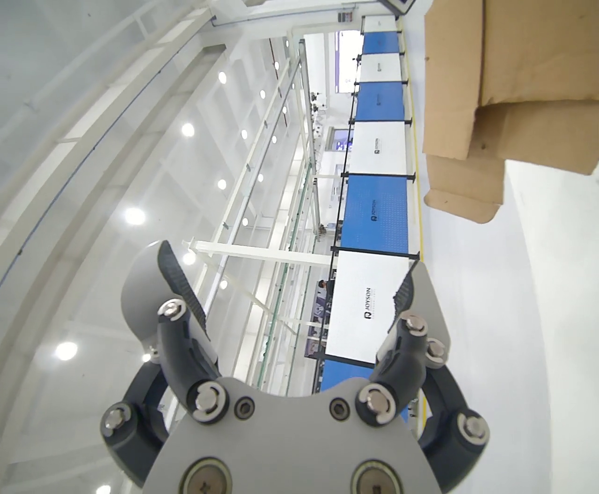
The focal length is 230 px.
Camera-to-spot at column 131, row 199 range?
A: 4.2 m
B: 2.8 m
A
Who is nearer to the camera, the spot at column 290, row 74 or the spot at column 131, row 181?
A: the spot at column 290, row 74
B: the spot at column 131, row 181
B
In terms of distance to the camera, which is greater: the spot at column 358, row 97 or the spot at column 376, row 303?
A: the spot at column 358, row 97
B: the spot at column 376, row 303
A
Relative to the camera, is the spot at column 411, row 251 farther off than the spot at column 406, row 33?
A: Yes
B: No
B
dist the spot at column 290, row 74 to the spot at column 376, row 303?
A: 12.6 m
B: 3.8 m
C: 2.1 m
D: 6.9 m
D
